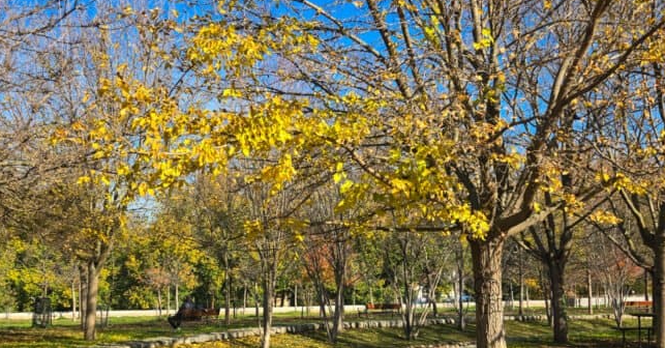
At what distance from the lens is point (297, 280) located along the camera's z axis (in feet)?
104

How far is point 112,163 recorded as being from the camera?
28.0 ft

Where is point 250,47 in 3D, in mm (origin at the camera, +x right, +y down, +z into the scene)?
(-828, -1282, 6527)

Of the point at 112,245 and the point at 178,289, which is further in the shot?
the point at 178,289

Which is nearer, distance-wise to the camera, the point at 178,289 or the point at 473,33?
the point at 473,33

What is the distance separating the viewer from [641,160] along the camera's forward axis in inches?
355

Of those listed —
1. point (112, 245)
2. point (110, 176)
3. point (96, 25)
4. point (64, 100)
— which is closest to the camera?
point (110, 176)

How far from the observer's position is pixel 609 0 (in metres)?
5.62

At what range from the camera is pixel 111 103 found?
13939 mm

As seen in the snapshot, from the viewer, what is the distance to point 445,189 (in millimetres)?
7648

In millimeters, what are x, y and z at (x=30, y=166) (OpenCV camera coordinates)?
(-3273, -83, 6952)

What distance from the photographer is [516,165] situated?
23.1 ft

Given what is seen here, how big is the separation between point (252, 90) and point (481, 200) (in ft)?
11.6

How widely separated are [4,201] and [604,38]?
26.1 ft

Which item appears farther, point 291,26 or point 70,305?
point 70,305

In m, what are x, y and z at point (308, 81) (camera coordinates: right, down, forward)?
(-0.31, -1.20, 8.34)

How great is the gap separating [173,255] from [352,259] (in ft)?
39.1

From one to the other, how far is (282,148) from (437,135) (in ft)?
5.95

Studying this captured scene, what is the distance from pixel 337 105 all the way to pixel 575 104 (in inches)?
130

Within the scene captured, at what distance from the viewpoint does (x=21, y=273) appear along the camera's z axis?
3798cm

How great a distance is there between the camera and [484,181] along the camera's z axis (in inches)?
353

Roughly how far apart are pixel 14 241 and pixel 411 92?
1688 centimetres

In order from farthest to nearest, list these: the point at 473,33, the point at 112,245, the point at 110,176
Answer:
the point at 112,245 → the point at 473,33 → the point at 110,176
